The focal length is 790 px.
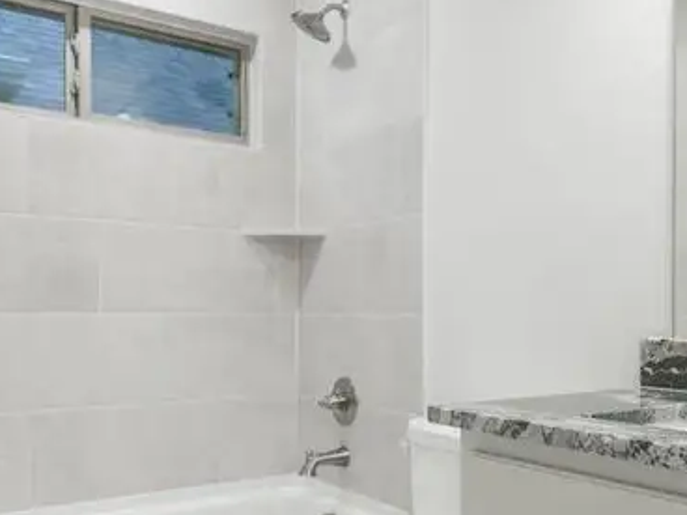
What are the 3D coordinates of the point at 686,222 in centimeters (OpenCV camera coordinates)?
(72, -7, 160)

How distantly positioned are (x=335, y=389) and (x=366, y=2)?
1259mm

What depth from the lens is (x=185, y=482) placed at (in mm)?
2665

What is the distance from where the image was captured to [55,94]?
268 centimetres

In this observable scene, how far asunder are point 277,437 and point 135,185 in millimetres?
983

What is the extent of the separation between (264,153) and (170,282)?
58 cm

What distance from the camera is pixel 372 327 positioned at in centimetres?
252

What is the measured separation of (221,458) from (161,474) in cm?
21

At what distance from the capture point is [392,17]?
2524mm

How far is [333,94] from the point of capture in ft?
9.19

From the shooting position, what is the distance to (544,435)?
1058 millimetres

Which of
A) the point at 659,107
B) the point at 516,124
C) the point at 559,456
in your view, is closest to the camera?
the point at 559,456

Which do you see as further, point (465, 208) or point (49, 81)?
point (49, 81)

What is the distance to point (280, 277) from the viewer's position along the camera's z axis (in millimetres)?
2889

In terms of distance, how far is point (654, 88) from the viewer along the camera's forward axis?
5.49 ft

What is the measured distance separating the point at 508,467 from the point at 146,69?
7.00 feet

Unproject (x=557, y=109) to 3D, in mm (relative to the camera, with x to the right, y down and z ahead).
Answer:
(524, -357, 1918)

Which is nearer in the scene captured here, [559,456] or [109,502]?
[559,456]

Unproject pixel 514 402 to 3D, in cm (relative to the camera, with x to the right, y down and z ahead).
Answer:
(31, 26, 139)

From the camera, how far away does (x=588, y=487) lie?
1.01 meters

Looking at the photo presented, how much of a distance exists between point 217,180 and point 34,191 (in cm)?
57

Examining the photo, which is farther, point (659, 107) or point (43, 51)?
point (43, 51)

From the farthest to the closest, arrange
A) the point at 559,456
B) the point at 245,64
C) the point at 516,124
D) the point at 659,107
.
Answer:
the point at 245,64 > the point at 516,124 > the point at 659,107 > the point at 559,456
